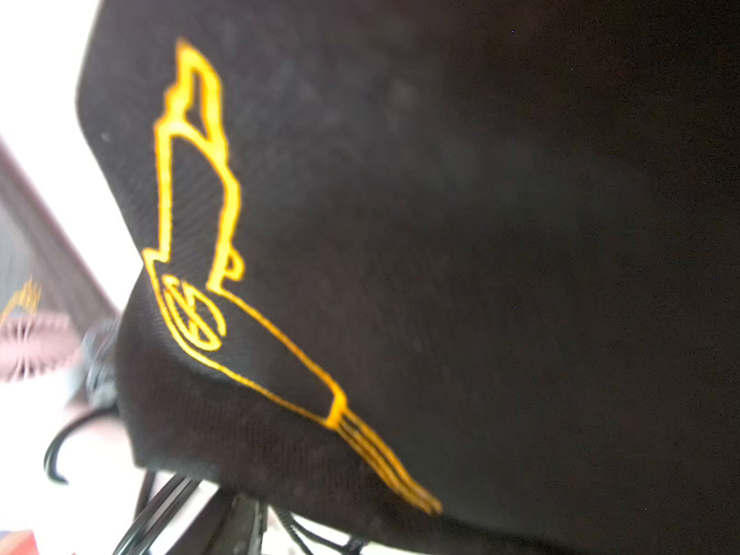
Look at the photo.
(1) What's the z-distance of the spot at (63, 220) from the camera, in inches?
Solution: roughly 7.3 in
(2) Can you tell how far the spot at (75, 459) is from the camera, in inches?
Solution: roughly 6.6 in
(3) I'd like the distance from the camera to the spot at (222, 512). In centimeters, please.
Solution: roughly 6.5 cm
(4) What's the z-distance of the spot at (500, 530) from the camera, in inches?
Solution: roughly 2.5 in
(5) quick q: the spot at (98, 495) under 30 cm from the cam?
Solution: yes
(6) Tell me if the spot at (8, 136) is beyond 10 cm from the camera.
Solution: yes
